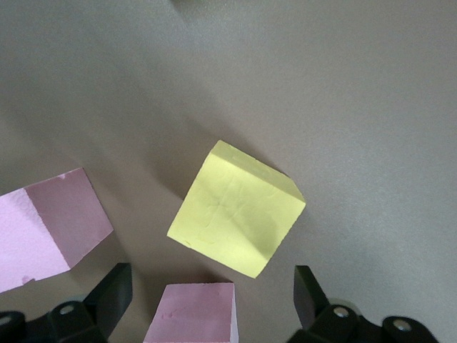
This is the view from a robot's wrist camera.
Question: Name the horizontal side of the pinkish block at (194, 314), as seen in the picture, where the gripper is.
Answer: right

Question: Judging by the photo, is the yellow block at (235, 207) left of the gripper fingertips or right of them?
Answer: right

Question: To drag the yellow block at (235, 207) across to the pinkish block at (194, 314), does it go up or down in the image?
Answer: down

